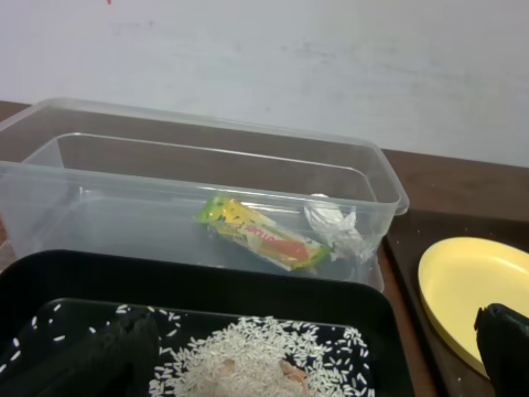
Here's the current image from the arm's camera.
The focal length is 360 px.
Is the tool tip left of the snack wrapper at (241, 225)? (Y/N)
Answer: N
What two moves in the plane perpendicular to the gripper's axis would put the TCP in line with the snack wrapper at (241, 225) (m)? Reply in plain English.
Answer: In the gripper's own frame, pointing the fingers straight at the snack wrapper at (241, 225) calls for a shift of 0.054 meters to the left and 0.065 meters down.
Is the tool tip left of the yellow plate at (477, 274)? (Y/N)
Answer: Y
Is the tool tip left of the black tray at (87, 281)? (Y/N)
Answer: N
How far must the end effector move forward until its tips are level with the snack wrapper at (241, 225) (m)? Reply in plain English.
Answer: Ignoring sideways offset, the snack wrapper at (241, 225) is ahead of the fingertips along the approach axis by 0.163 meters.
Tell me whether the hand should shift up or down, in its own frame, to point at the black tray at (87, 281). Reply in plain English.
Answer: In gripper coordinates, the vertical direction toward the black tray at (87, 281) is down.
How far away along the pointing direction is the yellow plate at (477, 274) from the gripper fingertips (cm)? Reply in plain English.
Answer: Measured along the approach axis, the fingertips are short of the yellow plate at (477, 274) by 23.5 centimeters.
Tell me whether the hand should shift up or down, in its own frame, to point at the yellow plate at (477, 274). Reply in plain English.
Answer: In the gripper's own frame, the vertical direction toward the yellow plate at (477, 274) is down.
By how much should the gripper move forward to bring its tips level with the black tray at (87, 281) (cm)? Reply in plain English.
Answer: Along where the gripper points, the separation between its tips and the black tray at (87, 281) is 13.8 centimeters.
